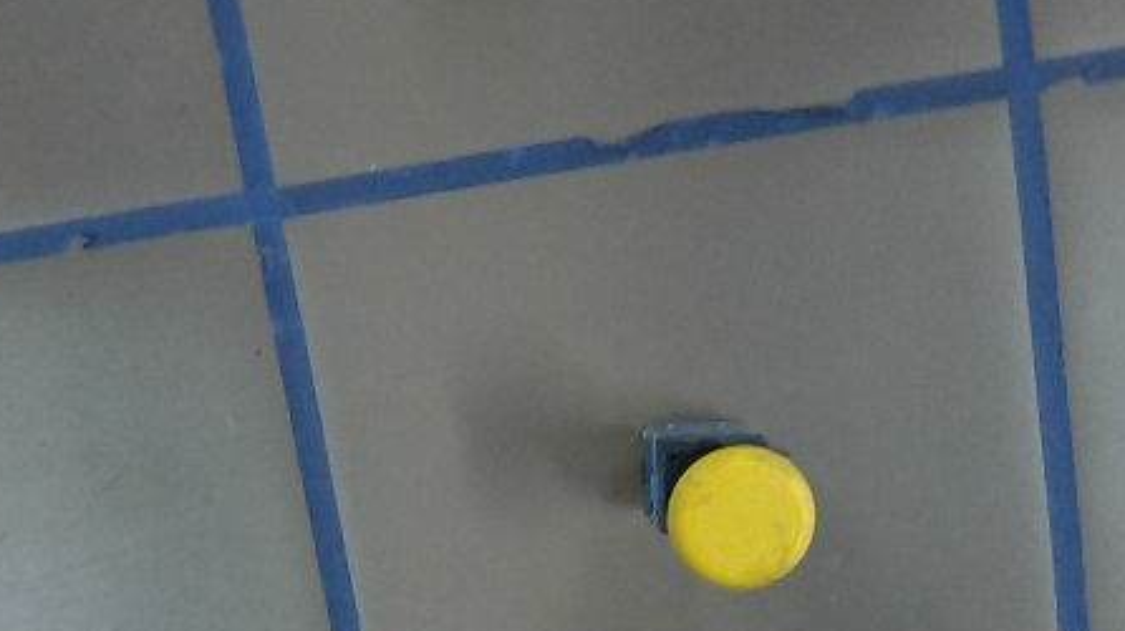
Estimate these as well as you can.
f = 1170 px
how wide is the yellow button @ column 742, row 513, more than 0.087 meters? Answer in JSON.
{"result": false}

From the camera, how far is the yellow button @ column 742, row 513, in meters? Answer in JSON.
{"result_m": 0.306}

